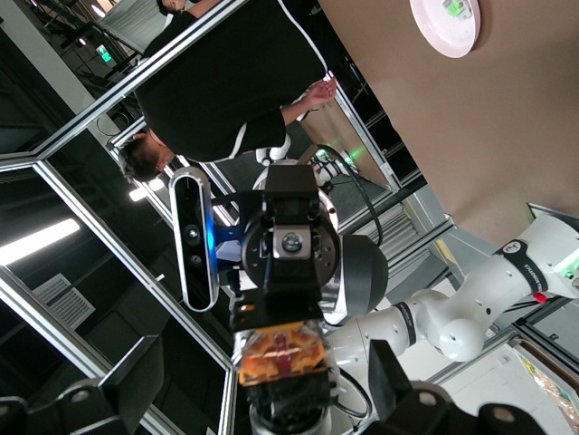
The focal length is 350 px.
What's the as-the-crow-flies distance from the switch at 281,357 to point 279,307? Tell me briefly.
A string stretched from the switch at 281,357 to point 279,307 would measure 3.0 cm.
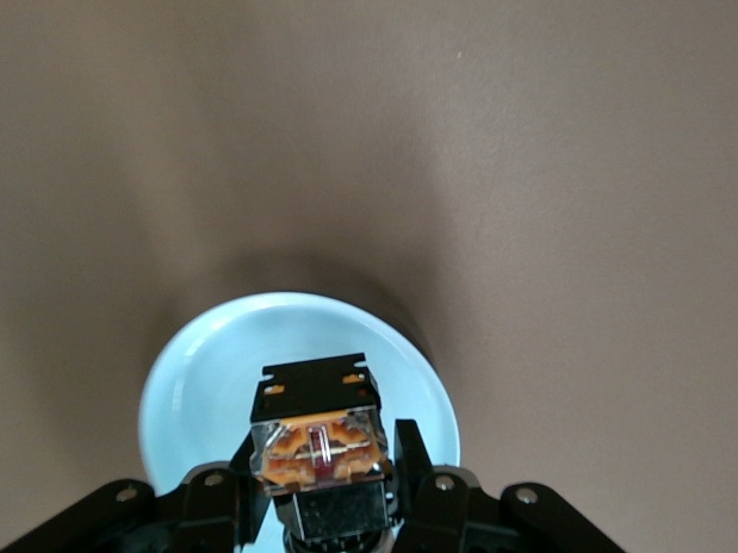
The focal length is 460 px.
What's the as-the-crow-flies distance from point 205,457 to the orange switch at 321,448? Tell me briefly.
A string stretched from point 205,457 to the orange switch at 321,448 would measure 20.1 cm.
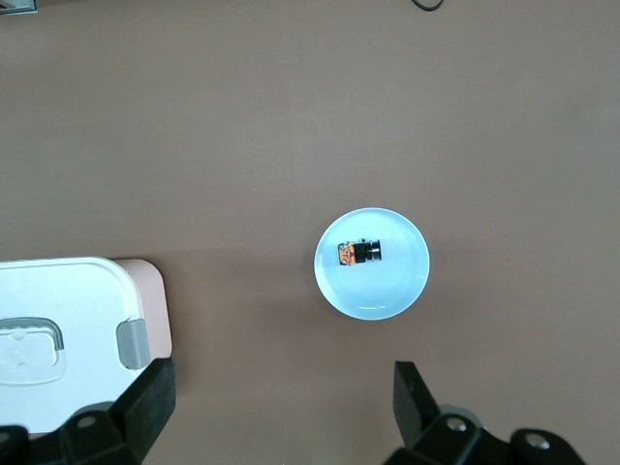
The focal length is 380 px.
What's the as-the-crow-flies distance from point 437,258 to the plate at 398,282? Tell me briefly.
A string stretched from point 437,258 to the plate at 398,282 would measure 7.5 cm.
